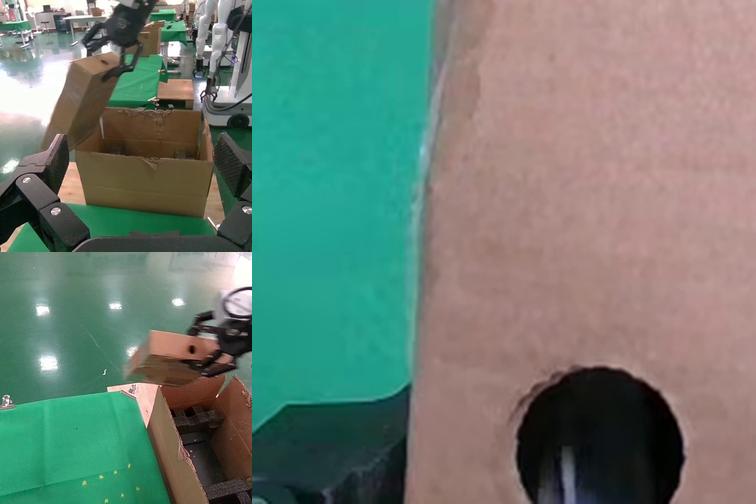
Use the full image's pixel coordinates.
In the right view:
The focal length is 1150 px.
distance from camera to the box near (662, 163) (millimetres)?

118 mm, roughly.

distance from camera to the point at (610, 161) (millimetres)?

119 mm, roughly.

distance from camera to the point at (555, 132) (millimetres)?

120 mm, roughly.

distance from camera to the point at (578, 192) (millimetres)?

119 mm, roughly.

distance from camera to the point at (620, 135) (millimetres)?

119 mm, roughly.

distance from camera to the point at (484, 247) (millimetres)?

120 mm, roughly.

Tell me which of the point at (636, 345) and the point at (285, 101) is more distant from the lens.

The point at (285, 101) is farther.

